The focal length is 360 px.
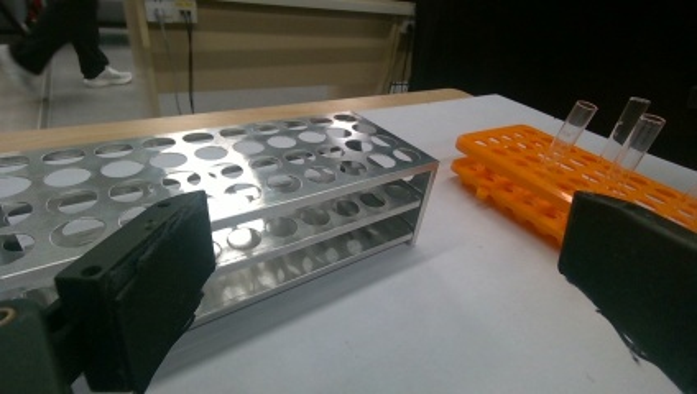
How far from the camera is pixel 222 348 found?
0.187 meters

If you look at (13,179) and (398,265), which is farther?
(398,265)

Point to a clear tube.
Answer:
(577, 125)

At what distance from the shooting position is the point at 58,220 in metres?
0.150

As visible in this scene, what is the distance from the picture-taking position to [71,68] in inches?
100.53

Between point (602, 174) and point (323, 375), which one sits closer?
point (323, 375)

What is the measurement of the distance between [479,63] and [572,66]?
1.253 feet

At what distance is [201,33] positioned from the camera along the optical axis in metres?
1.395

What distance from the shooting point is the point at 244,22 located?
145.6cm

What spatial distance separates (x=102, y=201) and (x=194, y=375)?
0.094m

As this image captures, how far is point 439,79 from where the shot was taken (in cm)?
157.2

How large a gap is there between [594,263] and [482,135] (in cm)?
31.1

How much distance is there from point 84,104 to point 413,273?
97.45 inches

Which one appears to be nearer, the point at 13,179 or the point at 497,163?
the point at 13,179

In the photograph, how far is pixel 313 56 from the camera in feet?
5.585

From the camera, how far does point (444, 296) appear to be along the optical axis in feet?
0.790

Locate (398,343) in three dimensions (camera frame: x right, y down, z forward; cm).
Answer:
(2.9, 8.5, 20.5)

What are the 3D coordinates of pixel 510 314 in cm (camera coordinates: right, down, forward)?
(10.7, 7.8, 23.5)
